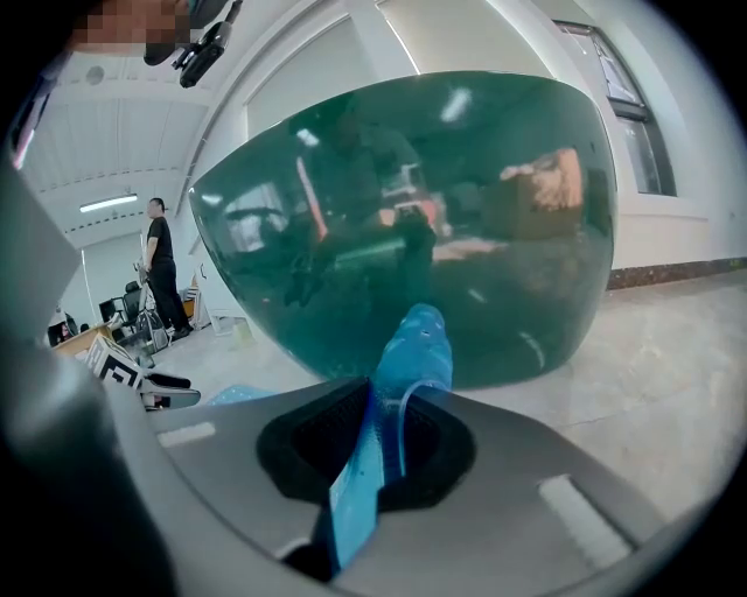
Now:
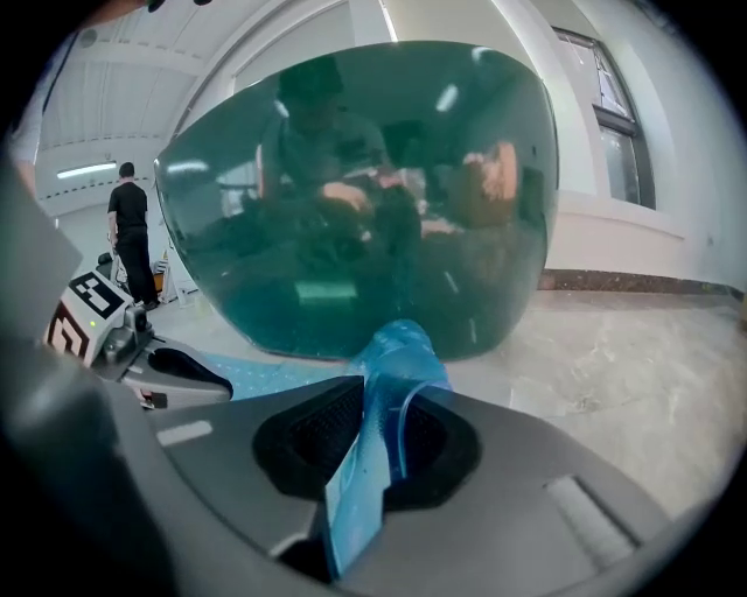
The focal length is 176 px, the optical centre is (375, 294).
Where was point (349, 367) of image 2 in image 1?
hidden
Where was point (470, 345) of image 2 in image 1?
[551, 361]
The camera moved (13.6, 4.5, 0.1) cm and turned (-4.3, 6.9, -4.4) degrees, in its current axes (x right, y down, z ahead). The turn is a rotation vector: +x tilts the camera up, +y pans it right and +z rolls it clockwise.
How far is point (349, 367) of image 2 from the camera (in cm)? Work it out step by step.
Same point in image 1: hidden, so can't triangulate
Depth by eye ≈ 35.6 cm
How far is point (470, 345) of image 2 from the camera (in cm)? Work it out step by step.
Same point in image 1: (551, 361)
Lens distortion: too large to triangulate
Depth by eye ≈ 31.4 cm
